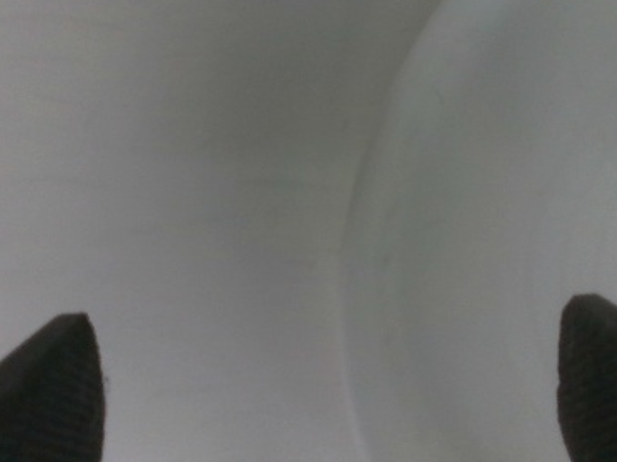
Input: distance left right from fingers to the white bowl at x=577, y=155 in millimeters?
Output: 51 to the right
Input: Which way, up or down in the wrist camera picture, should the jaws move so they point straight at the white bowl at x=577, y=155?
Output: up
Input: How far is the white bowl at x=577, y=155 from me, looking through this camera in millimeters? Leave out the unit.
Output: 154
